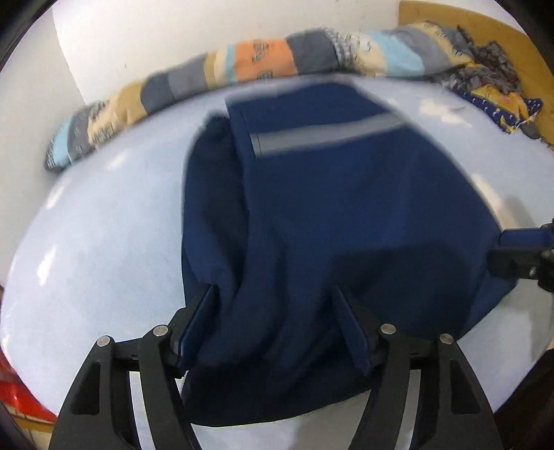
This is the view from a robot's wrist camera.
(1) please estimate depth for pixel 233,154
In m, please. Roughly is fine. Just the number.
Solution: 0.19
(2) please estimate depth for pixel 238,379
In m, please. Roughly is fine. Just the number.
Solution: 0.09
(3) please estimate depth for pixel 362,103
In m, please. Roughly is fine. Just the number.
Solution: 0.21
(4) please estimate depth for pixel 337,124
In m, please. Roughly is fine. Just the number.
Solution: 0.19
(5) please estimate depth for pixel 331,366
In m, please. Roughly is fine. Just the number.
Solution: 0.09
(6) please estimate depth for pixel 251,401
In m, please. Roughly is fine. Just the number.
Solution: 0.08
